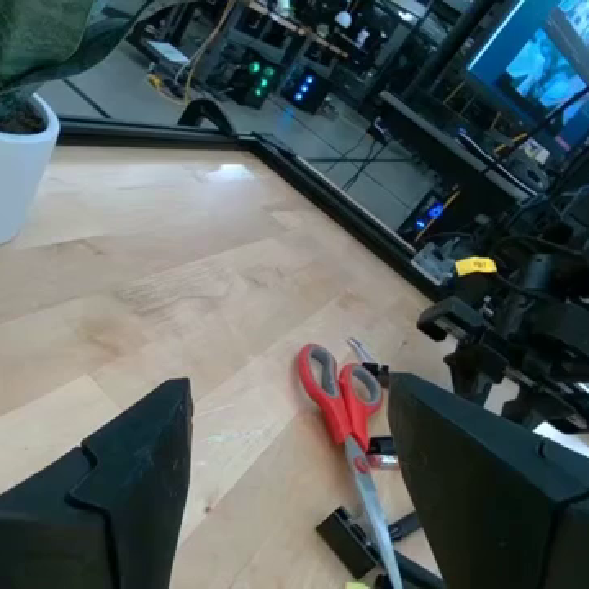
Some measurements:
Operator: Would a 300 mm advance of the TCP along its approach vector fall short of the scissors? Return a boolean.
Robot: False
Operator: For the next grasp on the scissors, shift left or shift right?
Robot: Right
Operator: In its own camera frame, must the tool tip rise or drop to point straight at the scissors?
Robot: Down
